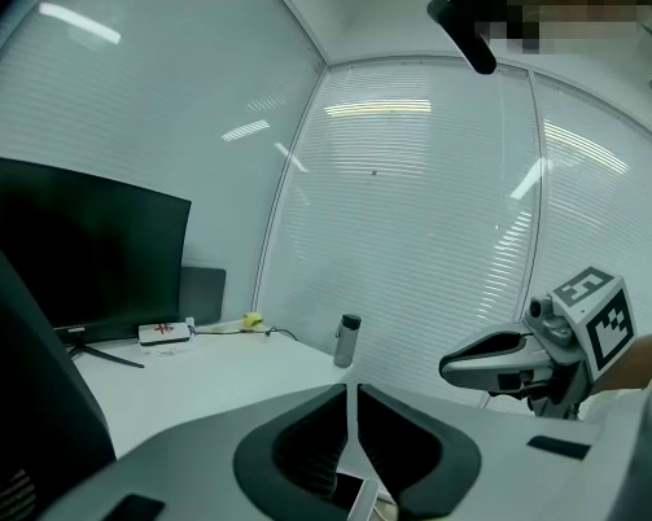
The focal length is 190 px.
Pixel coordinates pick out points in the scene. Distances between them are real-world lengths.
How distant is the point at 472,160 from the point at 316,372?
3.362 ft

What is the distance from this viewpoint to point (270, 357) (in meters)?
0.648

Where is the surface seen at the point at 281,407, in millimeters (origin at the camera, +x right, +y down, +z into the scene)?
(-125, 367, 414)

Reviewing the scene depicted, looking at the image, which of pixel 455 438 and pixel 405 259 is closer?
pixel 455 438

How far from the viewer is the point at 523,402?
398mm

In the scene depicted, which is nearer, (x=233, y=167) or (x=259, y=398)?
(x=259, y=398)

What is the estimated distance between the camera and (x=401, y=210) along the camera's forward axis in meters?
0.749

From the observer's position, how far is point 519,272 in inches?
19.96

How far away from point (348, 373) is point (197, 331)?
0.607 meters

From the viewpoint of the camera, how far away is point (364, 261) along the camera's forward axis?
794 mm

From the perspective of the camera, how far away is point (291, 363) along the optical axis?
2.083 ft

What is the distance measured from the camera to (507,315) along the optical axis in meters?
0.506

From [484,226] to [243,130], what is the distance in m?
1.066

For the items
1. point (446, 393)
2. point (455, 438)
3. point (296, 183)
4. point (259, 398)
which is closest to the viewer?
point (455, 438)

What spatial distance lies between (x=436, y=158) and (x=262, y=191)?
2.662 ft

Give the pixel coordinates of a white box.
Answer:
(359, 508)

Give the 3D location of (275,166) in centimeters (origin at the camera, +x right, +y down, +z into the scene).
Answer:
(-27.1, -49.4, 100.2)

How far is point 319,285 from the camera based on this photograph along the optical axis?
87.9cm
